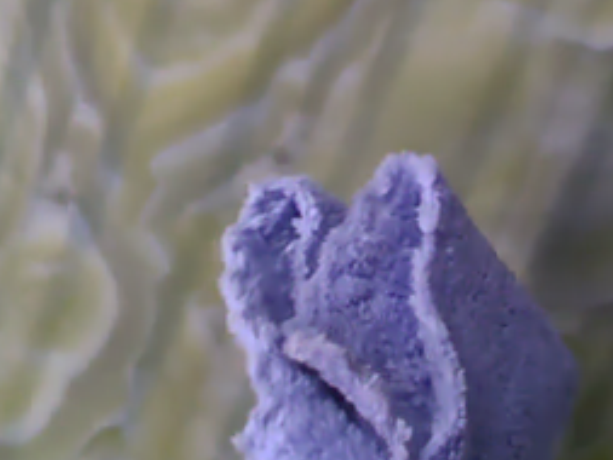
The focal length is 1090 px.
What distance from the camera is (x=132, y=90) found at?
399mm

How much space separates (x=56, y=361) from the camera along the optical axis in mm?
424

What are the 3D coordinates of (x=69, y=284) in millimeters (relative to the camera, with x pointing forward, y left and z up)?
(417, 87, -20)

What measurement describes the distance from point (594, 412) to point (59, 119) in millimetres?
223

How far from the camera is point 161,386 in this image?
42.1cm

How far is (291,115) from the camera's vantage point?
0.393 m

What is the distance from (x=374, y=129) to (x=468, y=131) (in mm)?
34

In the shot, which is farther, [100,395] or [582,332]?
[100,395]

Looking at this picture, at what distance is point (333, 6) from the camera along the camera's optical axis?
38.2 cm

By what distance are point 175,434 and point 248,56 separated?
146 millimetres

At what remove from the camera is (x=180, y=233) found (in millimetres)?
407

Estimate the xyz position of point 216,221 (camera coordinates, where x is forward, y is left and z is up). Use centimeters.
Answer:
(40.4, 3.2, 0.3)

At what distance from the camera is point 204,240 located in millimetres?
406

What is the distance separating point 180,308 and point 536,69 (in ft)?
0.516

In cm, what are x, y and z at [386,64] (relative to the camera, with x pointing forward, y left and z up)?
(38.4, -2.8, 5.8)

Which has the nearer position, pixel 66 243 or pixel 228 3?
pixel 228 3

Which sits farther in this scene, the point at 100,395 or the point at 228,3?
the point at 100,395

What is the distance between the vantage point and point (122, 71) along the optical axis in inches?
15.67

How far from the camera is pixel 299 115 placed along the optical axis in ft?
1.287

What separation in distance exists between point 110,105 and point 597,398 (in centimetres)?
20.7

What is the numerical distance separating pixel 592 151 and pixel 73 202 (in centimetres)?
18.8
